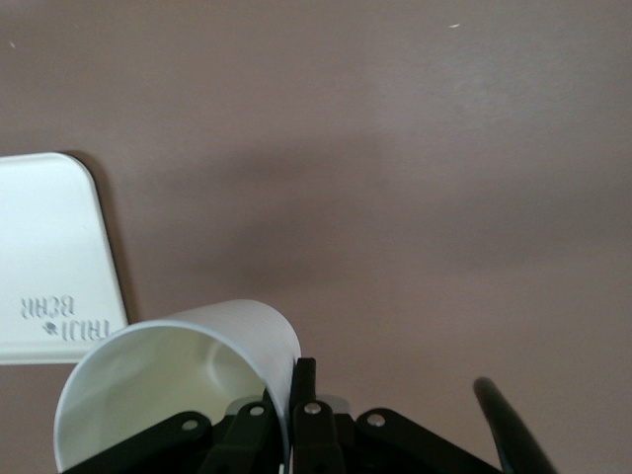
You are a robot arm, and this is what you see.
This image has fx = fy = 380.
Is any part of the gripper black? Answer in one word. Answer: Yes
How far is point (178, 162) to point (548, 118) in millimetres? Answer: Just about 320 mm.
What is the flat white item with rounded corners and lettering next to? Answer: It is next to the white cup.
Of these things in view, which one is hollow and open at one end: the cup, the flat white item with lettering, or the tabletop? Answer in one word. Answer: Cup
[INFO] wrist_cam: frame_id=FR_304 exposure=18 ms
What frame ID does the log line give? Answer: The log line gives the frame ID FR_304.
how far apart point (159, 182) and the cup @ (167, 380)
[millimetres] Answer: roughly 231 mm
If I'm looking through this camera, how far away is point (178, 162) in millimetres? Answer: The depth is 350 mm.
